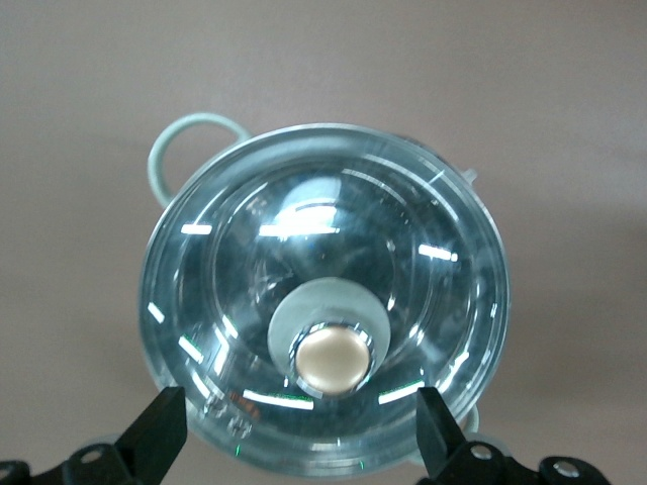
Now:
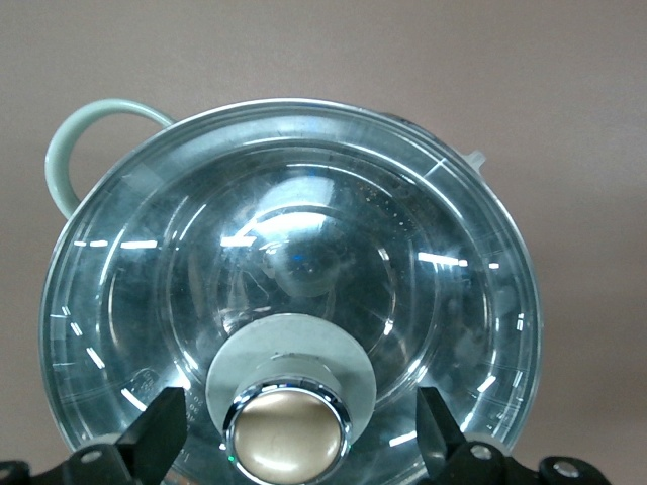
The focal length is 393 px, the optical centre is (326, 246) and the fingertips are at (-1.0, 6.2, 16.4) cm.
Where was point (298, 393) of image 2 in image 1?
[340, 330]
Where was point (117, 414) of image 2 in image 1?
[181, 353]
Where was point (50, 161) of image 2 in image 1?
[151, 160]
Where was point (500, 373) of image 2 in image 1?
[473, 350]
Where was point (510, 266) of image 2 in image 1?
[490, 261]
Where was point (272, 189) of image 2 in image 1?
[304, 187]
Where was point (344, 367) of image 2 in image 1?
[369, 319]
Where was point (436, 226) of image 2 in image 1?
[434, 224]
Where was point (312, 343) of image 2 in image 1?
[349, 299]
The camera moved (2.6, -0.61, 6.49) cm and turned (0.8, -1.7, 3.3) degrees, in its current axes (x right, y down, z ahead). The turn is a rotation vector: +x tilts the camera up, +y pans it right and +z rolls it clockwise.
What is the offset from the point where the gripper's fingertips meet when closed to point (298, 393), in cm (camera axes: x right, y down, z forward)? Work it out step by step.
Match in image 1: (340, 330)
Lens distortion: small
Without the rotation = (340, 330) rotated by (-0.8, 1.7, -3.3) degrees = (357, 335)
Parallax in x = 357 − 298 = 59 px
Pixels from centre = 357 − 326 = 31 px
Depth = (focal length × move right − pixels from centre × move ahead) ÷ parallax = (393 × 2.6 − 31 × 6.49) ÷ 59 = (1021.8 − 201.19) ÷ 59 = 820.61 ÷ 59 = 13.9 cm
Right of the camera = (x − centre x) × depth ÷ focal length = (298 − 326) × 13.9 ÷ 393 = -1.0 cm
Down from the camera = (y − centre y) × depth ÷ focal length = (393 − 246) × 13.9 ÷ 393 = 5.2 cm
From the fingertips = (right, down, depth) − fingertips = (-1.0, 5.2, 13.9) − (-1.0, 6.2, 16.4) = (0.0, -1.0, -2.5) cm
Between the fingers? maybe
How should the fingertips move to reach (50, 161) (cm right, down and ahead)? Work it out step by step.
Match in image 1: (151, 160)
Lens distortion: small
Without the rotation = (151, 160) rotated by (-0.8, 1.7, -3.3) degrees = (161, 176)
Parallax in x = 161 − 50 = 111 px
Pixels from centre = 161 − 326 = -165 px
Depth = (focal length × move right − pixels from centre × move ahead) ÷ parallax = (393 × 2.6 − (-165) × 6.49) ÷ 111 = (1021.8 − (-1070.85)) ÷ 111 = 2092.65 ÷ 111 = 18.9 cm
Right of the camera ≈ -13.5 cm
Down from the camera ≈ -4.2 cm
From the fingertips = (right, down, depth) − fingertips = (-13.5, -4.2, 18.9) − (-1.0, 6.2, 16.4) = (-12.5, -10.4, 2.5) cm
Between the fingers? no
